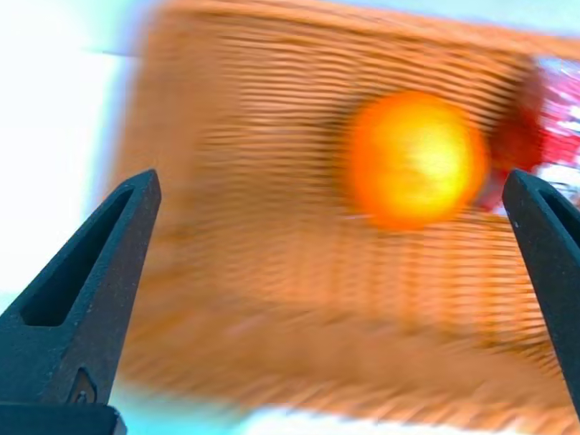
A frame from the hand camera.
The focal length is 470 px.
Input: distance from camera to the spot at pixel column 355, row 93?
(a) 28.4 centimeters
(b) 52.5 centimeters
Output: (a)
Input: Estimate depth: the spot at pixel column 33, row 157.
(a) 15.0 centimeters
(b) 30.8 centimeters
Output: (b)
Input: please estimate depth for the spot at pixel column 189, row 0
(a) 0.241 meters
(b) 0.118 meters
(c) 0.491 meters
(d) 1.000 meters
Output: (a)
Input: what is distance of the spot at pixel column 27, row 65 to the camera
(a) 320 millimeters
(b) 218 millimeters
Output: (a)
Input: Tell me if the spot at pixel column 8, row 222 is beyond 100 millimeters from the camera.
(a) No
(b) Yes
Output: (b)
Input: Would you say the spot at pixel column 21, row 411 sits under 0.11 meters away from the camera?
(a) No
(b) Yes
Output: (b)
